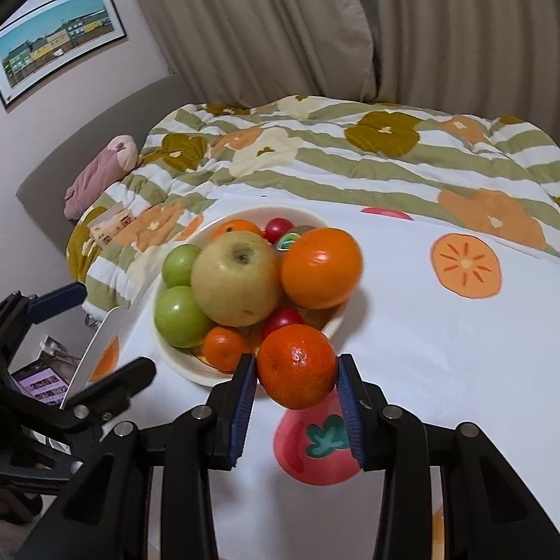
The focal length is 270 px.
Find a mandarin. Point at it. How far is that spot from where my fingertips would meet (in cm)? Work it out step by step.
Where the fingertips would meet: at (295, 367), depth ≈ 12.9 cm
Mandarin: at (296, 365), depth ≈ 10.5 cm
Ahead = object depth - fingertip depth = 10.5 - 12.9 = -2.4 cm
Right of the fingertips ≈ 0.0 cm
Down from the fingertips ≈ -0.8 cm
Distance = √(ahead² + right² + down²) = √((-2.4)² + 0.0² + (-0.8)²) = 2.5 cm
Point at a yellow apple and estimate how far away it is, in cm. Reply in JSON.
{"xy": [235, 280], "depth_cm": 17.2}
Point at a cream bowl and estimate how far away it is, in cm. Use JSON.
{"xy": [161, 345], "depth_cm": 21.0}
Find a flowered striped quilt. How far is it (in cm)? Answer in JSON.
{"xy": [379, 150], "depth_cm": 67.1}
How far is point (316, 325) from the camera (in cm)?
20.1
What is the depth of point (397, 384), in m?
0.183
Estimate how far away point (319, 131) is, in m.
0.776
